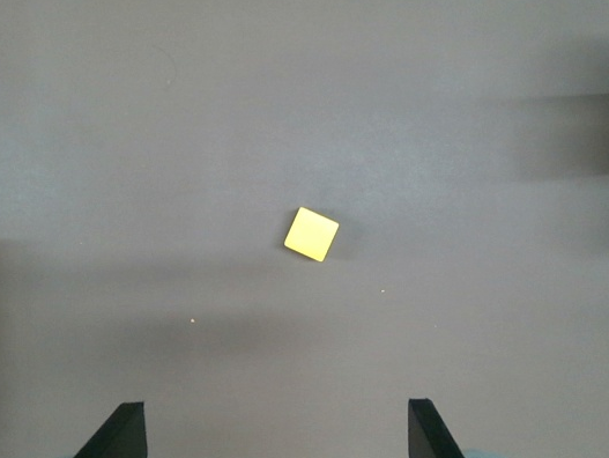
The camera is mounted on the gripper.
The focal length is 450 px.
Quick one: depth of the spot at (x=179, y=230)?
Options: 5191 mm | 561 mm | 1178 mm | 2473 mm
561 mm

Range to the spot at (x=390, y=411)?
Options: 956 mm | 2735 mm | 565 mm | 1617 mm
565 mm

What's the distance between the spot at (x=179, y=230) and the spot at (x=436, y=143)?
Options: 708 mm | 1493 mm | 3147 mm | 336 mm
336 mm

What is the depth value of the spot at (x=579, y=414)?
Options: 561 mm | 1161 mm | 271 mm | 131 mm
561 mm

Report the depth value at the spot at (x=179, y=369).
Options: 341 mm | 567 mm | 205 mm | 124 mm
567 mm

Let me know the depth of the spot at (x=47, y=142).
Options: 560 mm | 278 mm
560 mm

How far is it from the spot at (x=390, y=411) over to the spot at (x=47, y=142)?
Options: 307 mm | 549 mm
549 mm

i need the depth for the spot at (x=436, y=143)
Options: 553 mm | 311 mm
553 mm

